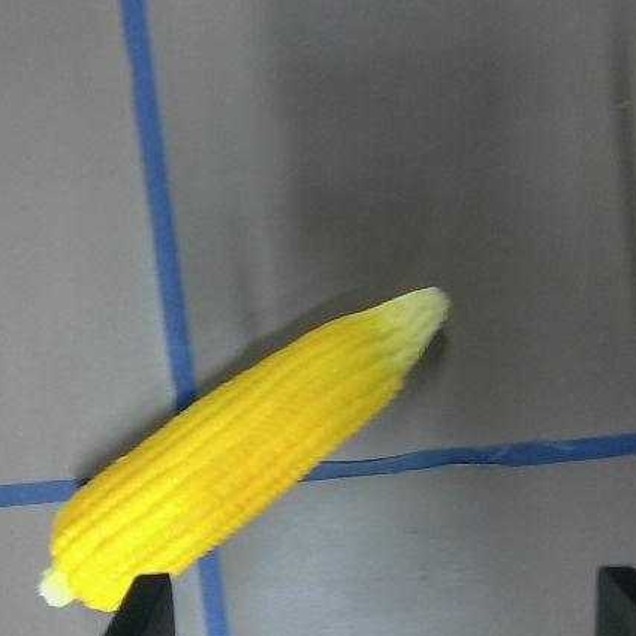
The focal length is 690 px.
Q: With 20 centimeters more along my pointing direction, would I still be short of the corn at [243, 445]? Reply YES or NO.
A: NO
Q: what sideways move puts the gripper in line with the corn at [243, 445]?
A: left by 4.4 centimeters
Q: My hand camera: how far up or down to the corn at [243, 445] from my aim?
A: up by 0.5 centimeters
